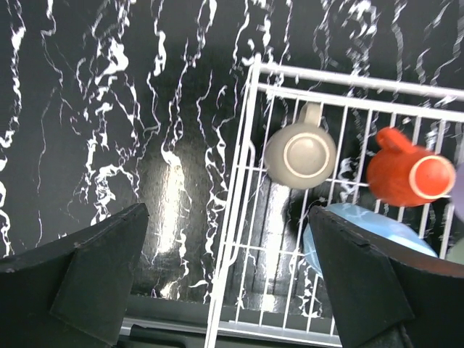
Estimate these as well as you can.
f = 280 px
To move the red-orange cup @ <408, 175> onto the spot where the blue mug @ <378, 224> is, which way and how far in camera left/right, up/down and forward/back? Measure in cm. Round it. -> left: 4 centimeters, down: 4 centimeters and back: 3 centimeters
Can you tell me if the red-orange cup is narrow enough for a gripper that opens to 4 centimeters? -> no
